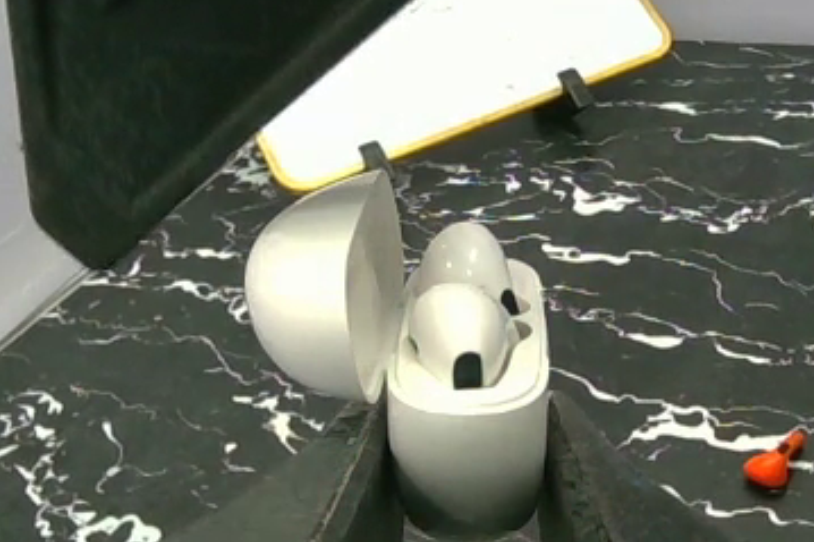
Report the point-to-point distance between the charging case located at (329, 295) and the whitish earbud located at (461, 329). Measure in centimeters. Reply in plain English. That's roughly 1.6 centimeters.
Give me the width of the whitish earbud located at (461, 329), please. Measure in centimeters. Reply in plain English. Best guess: 1.4 centimeters.
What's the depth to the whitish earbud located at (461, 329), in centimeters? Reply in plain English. It's about 10.8 centimeters away.
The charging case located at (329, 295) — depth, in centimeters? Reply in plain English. Estimated at 10.4 centimeters.
